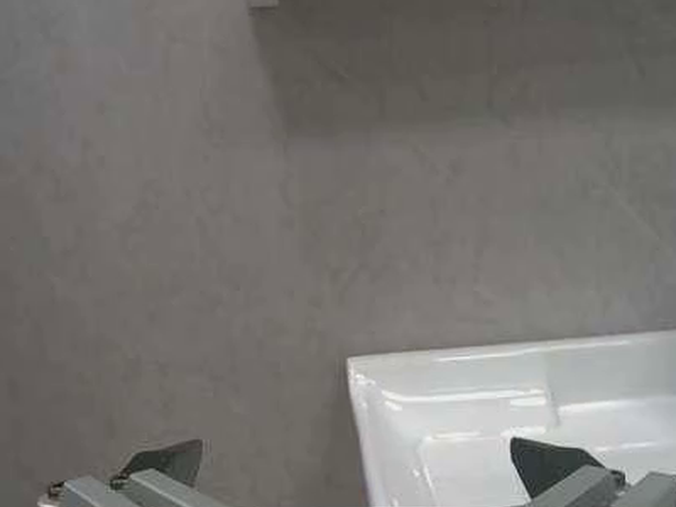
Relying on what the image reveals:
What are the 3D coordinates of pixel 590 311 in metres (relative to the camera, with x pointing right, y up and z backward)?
(0.280, -0.065, -0.737)

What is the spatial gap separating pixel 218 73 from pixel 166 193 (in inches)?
5.21

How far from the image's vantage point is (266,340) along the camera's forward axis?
2.368ft

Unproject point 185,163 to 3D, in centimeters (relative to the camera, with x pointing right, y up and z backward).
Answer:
(-15.7, 9.2, -68.7)

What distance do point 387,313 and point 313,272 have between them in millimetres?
93

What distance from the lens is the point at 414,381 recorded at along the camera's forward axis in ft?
2.29

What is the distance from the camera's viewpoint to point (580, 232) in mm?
721

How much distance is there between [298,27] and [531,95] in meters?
0.25

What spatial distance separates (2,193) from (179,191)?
0.600ft

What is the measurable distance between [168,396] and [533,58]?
526 millimetres

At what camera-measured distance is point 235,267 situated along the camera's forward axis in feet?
2.32

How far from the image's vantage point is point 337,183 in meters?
0.70

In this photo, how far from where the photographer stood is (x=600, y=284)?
73.2 centimetres

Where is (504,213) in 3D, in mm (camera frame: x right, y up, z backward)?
(177, 41, -713)

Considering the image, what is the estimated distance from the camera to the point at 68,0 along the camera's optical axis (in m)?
0.66

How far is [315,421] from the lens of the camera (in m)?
0.74

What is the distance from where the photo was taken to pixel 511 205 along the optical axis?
2.336ft

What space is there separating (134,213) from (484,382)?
40.9 cm
